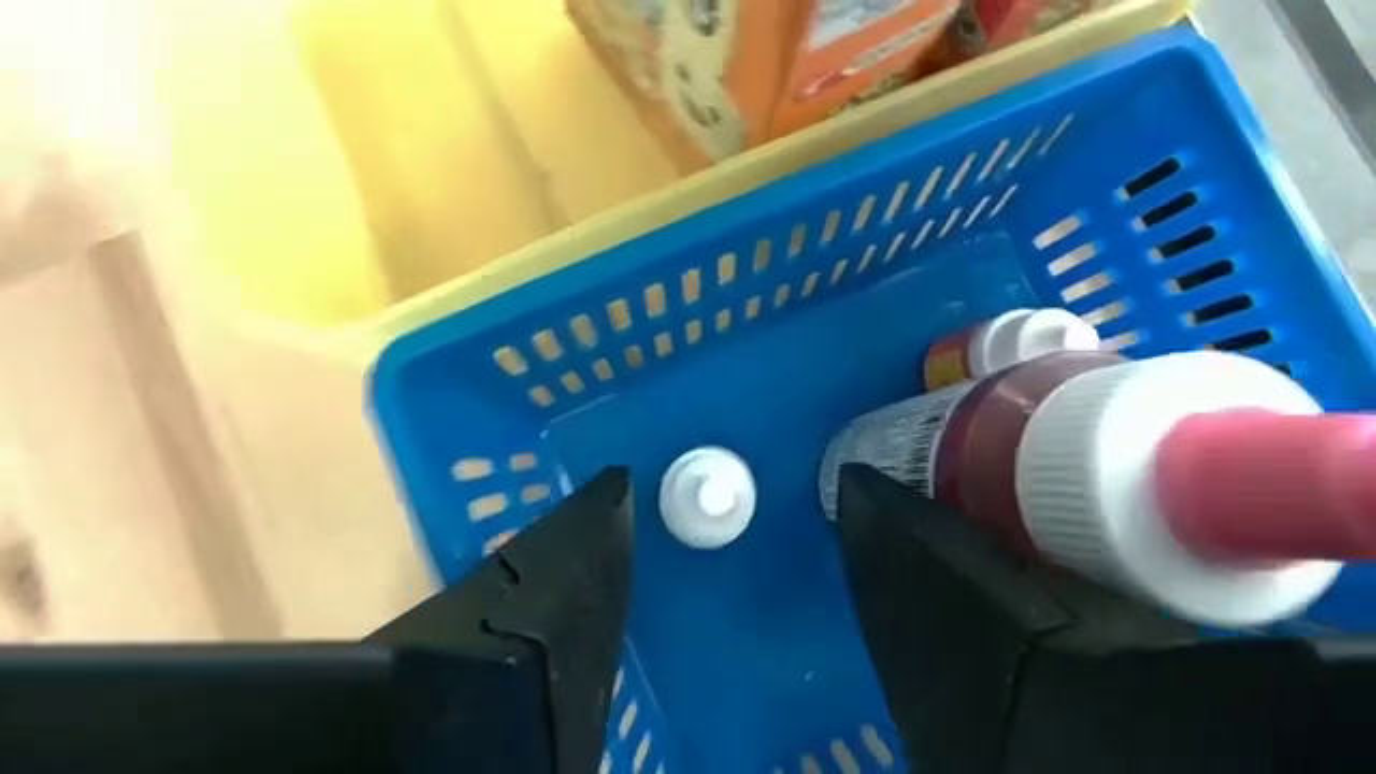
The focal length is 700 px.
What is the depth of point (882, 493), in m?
0.094
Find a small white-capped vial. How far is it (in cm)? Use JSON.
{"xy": [708, 495], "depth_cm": 12.1}
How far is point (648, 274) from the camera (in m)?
0.111
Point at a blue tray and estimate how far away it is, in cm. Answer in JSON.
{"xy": [497, 366], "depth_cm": 11.9}
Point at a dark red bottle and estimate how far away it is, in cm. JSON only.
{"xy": [1119, 484], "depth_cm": 6.7}
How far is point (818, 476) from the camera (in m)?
0.161
